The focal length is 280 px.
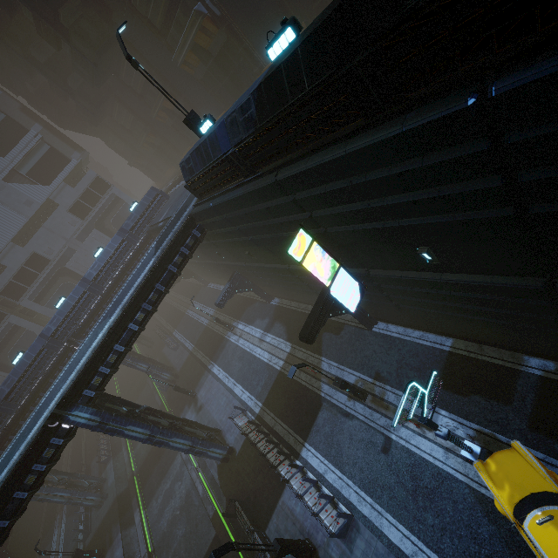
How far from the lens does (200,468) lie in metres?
23.3

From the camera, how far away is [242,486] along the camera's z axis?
720 inches

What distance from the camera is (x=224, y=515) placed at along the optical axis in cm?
1672

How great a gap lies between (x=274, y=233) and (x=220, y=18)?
1949 centimetres

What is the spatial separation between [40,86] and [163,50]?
30.8 meters

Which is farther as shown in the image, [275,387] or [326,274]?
[275,387]

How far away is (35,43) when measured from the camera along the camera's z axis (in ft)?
109

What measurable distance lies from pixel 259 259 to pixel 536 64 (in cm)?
1626

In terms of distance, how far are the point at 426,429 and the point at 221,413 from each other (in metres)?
16.8

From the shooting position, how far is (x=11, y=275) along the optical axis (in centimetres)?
4259

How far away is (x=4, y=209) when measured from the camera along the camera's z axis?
1636 inches

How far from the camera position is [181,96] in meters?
31.2

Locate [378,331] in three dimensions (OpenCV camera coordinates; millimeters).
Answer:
(6228, 3291, 17406)

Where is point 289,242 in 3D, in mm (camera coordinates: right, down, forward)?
(487, -1759, 13562)

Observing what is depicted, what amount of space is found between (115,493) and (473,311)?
121ft

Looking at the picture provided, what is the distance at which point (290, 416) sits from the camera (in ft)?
61.1

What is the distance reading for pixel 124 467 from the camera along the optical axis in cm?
3212

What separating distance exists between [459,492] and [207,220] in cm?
1780

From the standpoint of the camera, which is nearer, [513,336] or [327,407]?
[513,336]

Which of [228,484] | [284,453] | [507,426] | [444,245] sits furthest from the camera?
[228,484]

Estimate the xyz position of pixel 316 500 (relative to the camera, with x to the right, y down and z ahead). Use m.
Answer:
(1.87, 11.17, 14.05)

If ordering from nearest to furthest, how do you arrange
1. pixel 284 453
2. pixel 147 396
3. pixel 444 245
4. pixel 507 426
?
pixel 444 245 < pixel 507 426 < pixel 284 453 < pixel 147 396

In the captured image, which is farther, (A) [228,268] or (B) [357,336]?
(A) [228,268]
